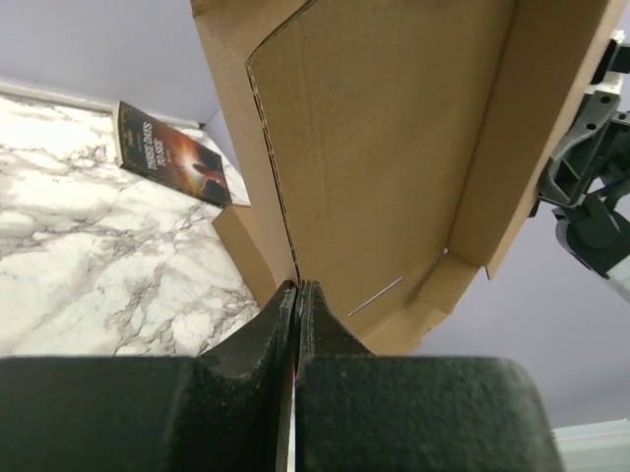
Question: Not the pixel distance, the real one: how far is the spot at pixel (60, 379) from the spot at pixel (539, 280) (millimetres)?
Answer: 813

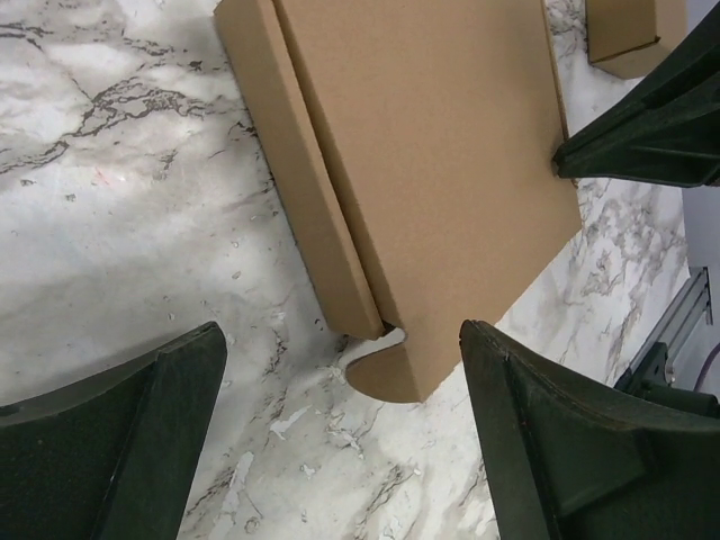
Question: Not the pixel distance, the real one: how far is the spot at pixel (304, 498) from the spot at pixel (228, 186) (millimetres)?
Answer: 134

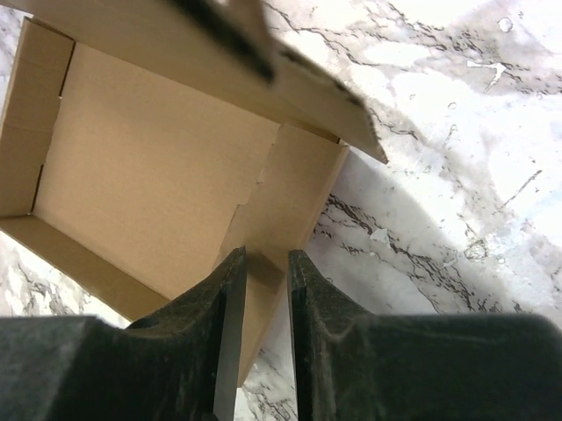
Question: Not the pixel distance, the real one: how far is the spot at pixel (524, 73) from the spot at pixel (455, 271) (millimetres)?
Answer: 92

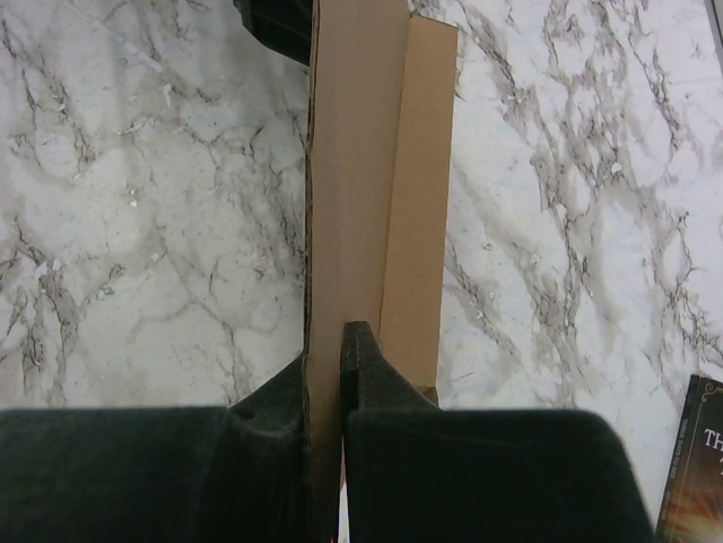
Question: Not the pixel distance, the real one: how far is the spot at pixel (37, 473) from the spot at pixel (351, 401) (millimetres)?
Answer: 59

